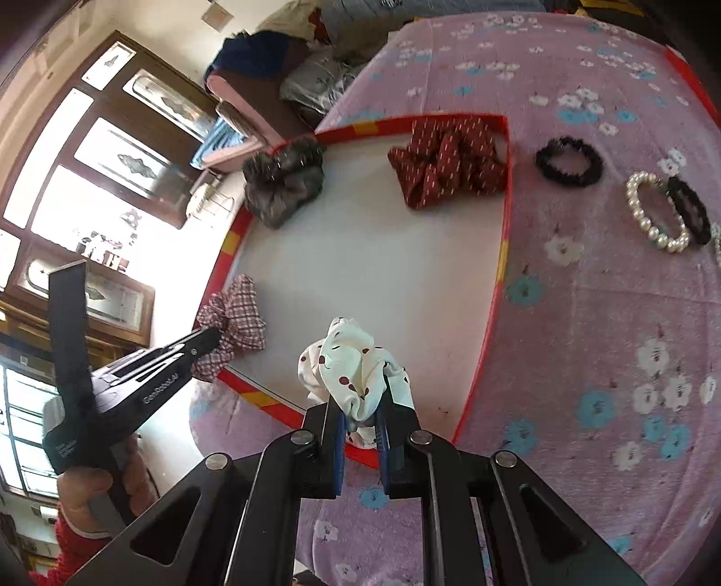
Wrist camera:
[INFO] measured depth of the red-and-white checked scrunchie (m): 0.22
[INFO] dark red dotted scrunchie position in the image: [451, 158]
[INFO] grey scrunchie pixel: [283, 180]
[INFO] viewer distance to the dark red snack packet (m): No dark red snack packet in this image.
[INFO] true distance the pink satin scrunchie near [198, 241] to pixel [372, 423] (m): No pink satin scrunchie in view.
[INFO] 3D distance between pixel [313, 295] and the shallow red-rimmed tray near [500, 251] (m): 0.14
